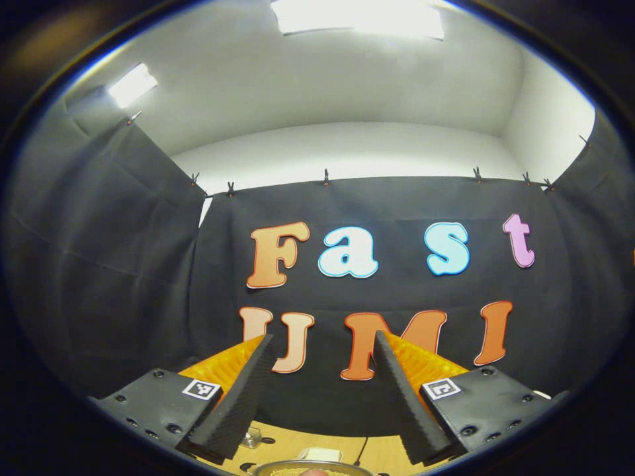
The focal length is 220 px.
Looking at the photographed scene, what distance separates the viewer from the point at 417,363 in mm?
82

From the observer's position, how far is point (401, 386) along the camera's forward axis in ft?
0.204

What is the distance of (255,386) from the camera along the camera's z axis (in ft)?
0.262

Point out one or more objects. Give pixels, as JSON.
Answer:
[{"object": "small glass", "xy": [251, 436]}]

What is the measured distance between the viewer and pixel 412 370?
77 millimetres
